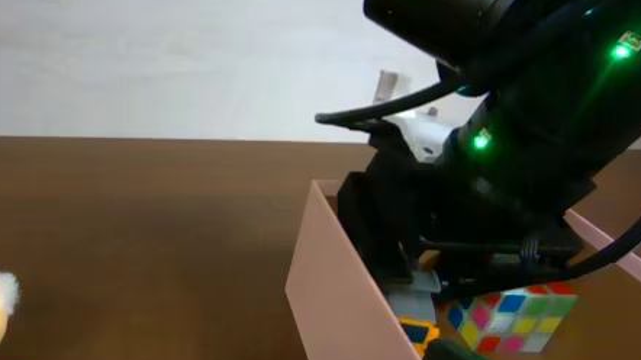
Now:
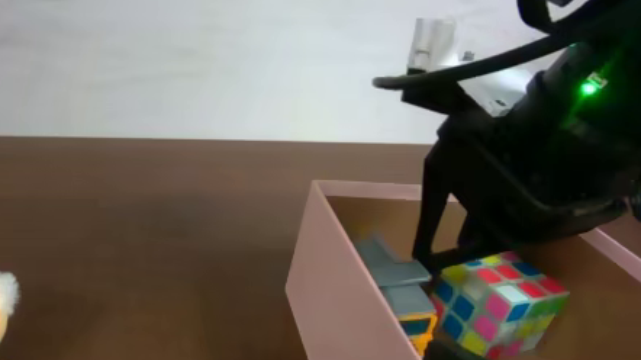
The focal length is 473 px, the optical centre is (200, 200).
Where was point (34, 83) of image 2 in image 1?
[32, 83]
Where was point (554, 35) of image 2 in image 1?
moved
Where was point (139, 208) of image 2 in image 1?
[139, 208]
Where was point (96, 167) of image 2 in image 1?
[95, 167]
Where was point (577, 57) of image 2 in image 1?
moved
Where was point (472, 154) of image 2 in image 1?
moved
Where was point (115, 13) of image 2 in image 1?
[114, 13]
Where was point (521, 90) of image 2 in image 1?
moved
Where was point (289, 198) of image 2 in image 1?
[288, 198]
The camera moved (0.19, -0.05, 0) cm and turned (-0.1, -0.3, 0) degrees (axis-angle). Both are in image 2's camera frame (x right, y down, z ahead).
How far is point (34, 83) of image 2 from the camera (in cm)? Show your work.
Same point in image 1: (32, 83)
Lens distortion: small
Corrected for the turn = (32, 83) rotated by (0.1, 0.3, 0) degrees = (35, 82)
Shift in x = 35 - 34 = 1 px, too small to triangulate
Depth by eye ~ 57.1 cm
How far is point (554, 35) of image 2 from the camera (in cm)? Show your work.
Same point in image 1: it moved, so can't triangulate
Depth by eye ~ 20.8 cm
